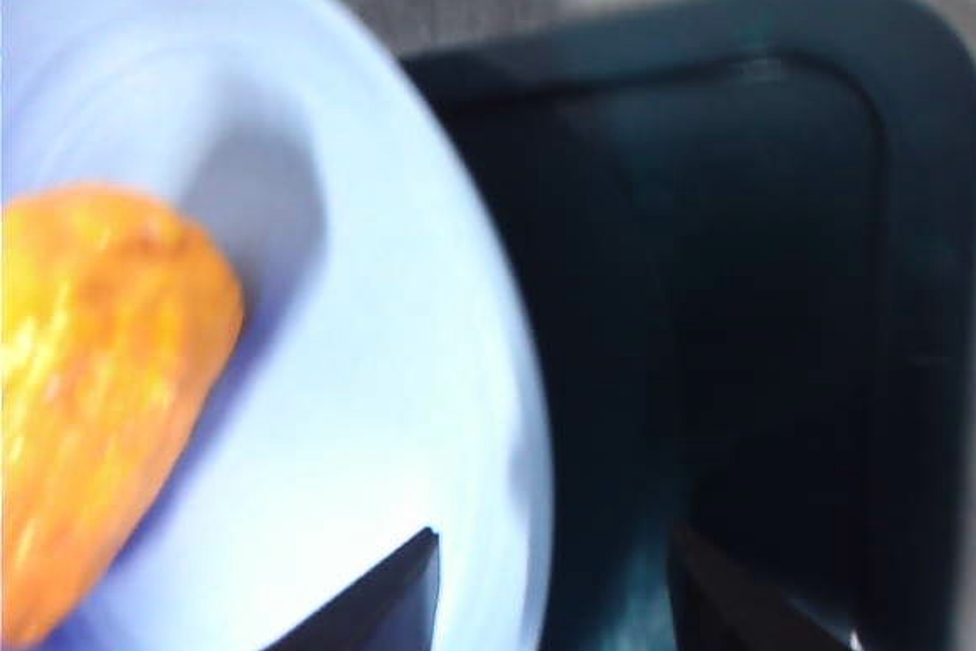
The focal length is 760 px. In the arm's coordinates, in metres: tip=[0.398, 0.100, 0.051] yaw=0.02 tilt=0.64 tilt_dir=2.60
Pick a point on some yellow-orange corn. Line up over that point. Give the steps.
Yellow-orange corn: at (93, 396)
Where the gripper would land: (610, 526)
Error right in the picture ≈ -0.082 m
Error up in the picture ≈ 0.022 m
Picture right, in the arm's axes = (cos(yaw), sin(yaw)) = (cos(0.02), sin(0.02)) = (1.000, 0.020)
Picture up, in the arm's axes = (-sin(yaw), cos(yaw)) = (-0.020, 1.000)
Move = error right × picture right + error up × picture up = -0.082 × (1.000, 0.020) + 0.022 × (-0.020, 1.000) = (-0.082, 0.020) m
Goal = tip + move = (0.398, 0.100) + (-0.082, 0.020) = (0.316, 0.120) m
Length of the move = √((-0.082)² + 0.020²) = 0.084 m
Lined up before the move (within 0.02 m)? 0.084 ≥ 0.02, so no
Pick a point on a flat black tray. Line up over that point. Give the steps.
Flat black tray: at (774, 303)
Where the gripper would land: (610, 526)
Error right in the picture ≈ 0.029 m
Error up in the picture ≈ 0.040 m
Picture right, in the arm's axes = (cos(yaw), sin(yaw)) = (cos(0.02), sin(0.02)) = (1.000, 0.020)
Picture up, in the arm's axes = (-sin(yaw), cos(yaw)) = (-0.020, 1.000)
Move = error right × picture right + error up × picture up = 0.029 × (1.000, 0.020) + 0.040 × (-0.020, 1.000) = (0.028, 0.041) m
Goal = tip + move = (0.398, 0.100) + (0.028, 0.041) = (0.426, 0.141) m
Length of the move = √(0.028² + 0.041²) = 0.050 m
Lined up before the move (within 0.02 m)? 0.050 ≥ 0.02, so no
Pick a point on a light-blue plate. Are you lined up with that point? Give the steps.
Light-blue plate: at (396, 354)
Where the gripper would land: (610, 526)
Error right in the picture ≈ -0.044 m
Error up in the picture ≈ 0.030 m
Picture right, in the arm's axes = (cos(yaw), sin(yaw)) = (cos(0.02), sin(0.02)) = (1.000, 0.020)
Picture up, in the arm's axes = (-sin(yaw), cos(yaw)) = (-0.020, 1.000)
Move = error right × picture right + error up × picture up = -0.044 × (1.000, 0.020) + 0.030 × (-0.020, 1.000) = (-0.045, 0.029) m
Goal = tip + move = (0.398, 0.100) + (-0.045, 0.029) = (0.353, 0.129) m
Length of the move = √((-0.045)² + 0.029²) = 0.054 m
Lined up (within 0.02 m)? 0.054 ≥ 0.02, so no
